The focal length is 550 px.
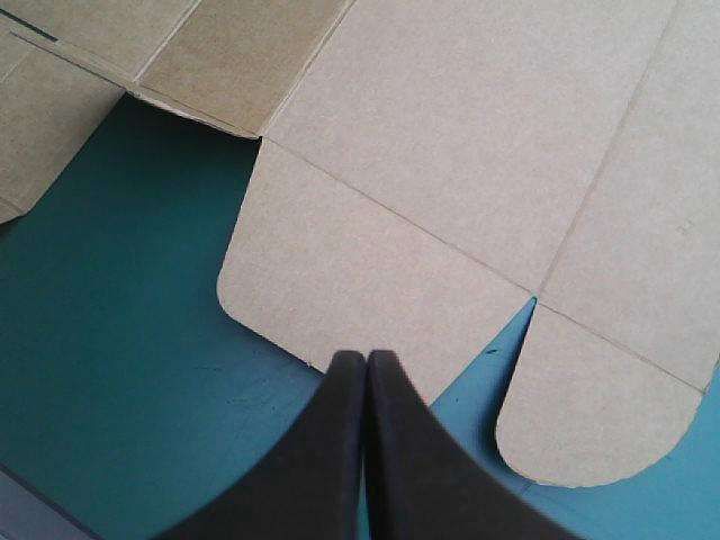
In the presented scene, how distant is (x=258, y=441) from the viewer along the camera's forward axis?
297 mm

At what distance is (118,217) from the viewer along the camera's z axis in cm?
33.4

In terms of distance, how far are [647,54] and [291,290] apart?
0.918 feet

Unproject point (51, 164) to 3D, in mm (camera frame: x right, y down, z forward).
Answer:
(-189, -49, 344)

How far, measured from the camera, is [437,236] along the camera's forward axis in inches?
13.01

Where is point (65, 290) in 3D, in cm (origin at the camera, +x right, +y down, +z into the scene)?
(-16.7, 2.7, 32.0)

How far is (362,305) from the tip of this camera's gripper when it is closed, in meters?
0.194

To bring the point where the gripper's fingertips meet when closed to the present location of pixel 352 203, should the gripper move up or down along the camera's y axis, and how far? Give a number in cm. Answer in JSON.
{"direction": "up", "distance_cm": 5.7}

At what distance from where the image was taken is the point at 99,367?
30.7cm

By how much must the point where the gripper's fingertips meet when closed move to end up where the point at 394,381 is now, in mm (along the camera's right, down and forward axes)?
(5, -7, -20)

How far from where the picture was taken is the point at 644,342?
316 mm

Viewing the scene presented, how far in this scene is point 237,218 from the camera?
0.330 m

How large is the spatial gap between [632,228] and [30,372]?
1.158ft

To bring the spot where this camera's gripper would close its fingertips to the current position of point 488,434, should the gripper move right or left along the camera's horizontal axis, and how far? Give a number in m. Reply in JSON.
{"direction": "right", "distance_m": 0.068}

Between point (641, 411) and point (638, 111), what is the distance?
185 mm

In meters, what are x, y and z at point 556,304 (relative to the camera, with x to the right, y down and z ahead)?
(0.113, 0.035, 0.320)

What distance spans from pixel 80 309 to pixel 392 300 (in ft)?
0.579

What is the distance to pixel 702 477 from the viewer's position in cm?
29.5

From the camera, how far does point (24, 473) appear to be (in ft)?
0.950

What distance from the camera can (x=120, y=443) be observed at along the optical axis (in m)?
0.295

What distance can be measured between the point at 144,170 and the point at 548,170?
249mm

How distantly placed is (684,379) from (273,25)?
1.081 feet
